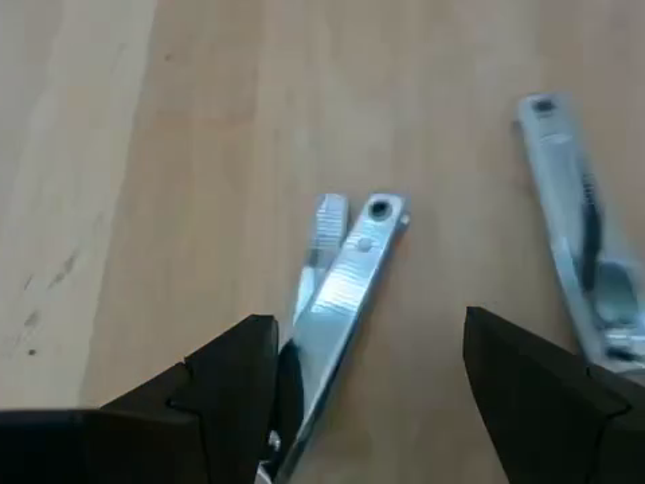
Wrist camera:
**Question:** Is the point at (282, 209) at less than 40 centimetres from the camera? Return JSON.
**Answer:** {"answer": true}

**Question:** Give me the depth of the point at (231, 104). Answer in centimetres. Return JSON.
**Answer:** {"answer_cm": 16.6}

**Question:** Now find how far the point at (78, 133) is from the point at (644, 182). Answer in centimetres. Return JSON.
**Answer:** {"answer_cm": 20.1}

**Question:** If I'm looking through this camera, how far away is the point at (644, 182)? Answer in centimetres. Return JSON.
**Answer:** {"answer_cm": 12.4}

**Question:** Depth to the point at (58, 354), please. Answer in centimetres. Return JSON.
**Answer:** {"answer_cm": 14.3}

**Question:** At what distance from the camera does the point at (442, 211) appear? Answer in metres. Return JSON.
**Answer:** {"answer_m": 0.134}

